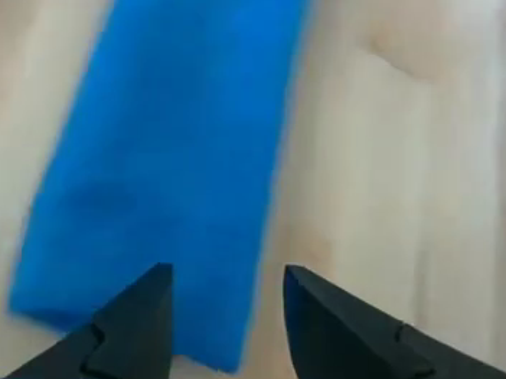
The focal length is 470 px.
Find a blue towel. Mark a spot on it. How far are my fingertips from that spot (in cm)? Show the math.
Where the fingertips would meet: at (230, 285), depth: about 11.0 cm
Blue towel: at (152, 198), depth: about 14.5 cm
Forward = object depth - fingertip depth = 14.5 - 11.0 = 3.5 cm
Right of the fingertips: about -2.1 cm
Down from the fingertips: about -2.1 cm
Distance = sqrt(forward^2 + right^2 + down^2) = sqrt(3.5^2 + (-2.1)^2 + (-2.1)^2) = 4.6 cm
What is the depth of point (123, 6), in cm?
16.2
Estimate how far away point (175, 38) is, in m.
0.162
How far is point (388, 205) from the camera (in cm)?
19.6
